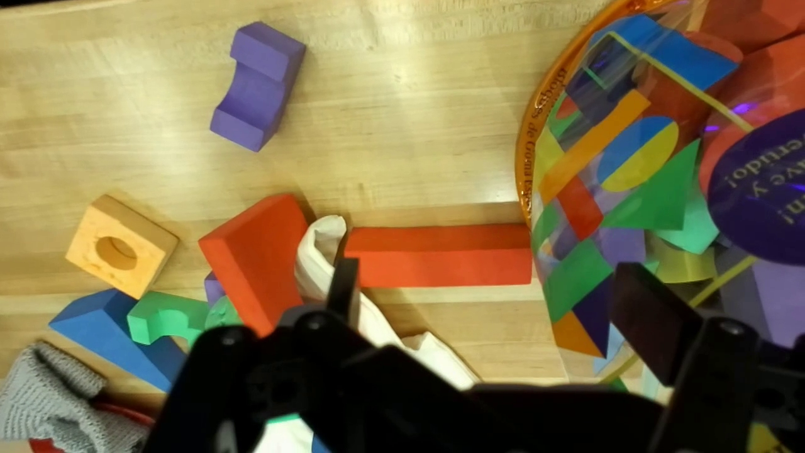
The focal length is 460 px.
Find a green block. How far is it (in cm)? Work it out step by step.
Location: (582, 269)
Edges: (546, 302), (600, 253)
Span in pixels = √((600 - 546)² + (302 - 253)²) = 73 px
Physical span ≈ 3.3 cm
Distance from the camera = focal length · physical span / span in pixels = 460 · 3.3 / 73 = 20.8 cm
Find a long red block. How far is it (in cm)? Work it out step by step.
Location: (476, 255)
Edges: (437, 227), (438, 286)
Span in pixels = √((438 - 437)² + (286 - 227)²) = 59 px
Physical span ≈ 5.0 cm
Distance from the camera = focal length · physical span / span in pixels = 460 · 5.0 / 59 = 39.0 cm
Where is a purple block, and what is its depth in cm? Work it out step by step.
Location: (266, 52)
Edges: (237, 143), (274, 29)
Span in pixels = √((274 - 237)² + (143 - 29)²) = 120 px
Physical span ≈ 8.1 cm
Distance from the camera = focal length · physical span / span in pixels = 460 · 8.1 / 120 = 31.1 cm
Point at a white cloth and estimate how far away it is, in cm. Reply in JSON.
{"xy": [289, 435], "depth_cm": 50.7}
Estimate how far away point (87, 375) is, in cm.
54.4
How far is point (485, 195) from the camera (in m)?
0.38
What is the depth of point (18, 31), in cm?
34.5
